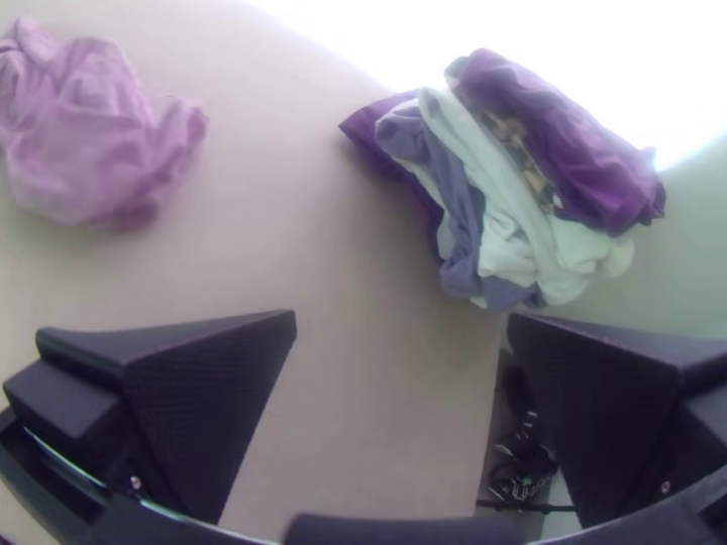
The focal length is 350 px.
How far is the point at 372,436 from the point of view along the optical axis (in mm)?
287

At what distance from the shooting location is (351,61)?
0.485 metres

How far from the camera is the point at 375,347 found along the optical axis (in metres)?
0.324

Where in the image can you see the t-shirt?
[86,131]

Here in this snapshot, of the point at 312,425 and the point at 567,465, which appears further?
the point at 312,425

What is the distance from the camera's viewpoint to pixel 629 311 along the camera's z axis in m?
0.948

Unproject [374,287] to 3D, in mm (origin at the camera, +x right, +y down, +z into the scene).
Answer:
(10, 15, 349)

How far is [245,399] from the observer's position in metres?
0.082

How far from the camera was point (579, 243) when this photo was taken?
0.273 m

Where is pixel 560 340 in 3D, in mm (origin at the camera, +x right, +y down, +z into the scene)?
(47, 18, 73)

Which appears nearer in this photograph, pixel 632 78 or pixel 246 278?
pixel 246 278

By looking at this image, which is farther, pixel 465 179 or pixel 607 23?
pixel 607 23

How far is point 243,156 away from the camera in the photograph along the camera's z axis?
12.92 inches

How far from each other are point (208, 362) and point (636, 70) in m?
0.770

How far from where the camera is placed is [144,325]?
230mm

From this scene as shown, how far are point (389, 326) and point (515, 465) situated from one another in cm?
139.2

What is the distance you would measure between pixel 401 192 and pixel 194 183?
0.246 meters

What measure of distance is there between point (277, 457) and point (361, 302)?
167mm
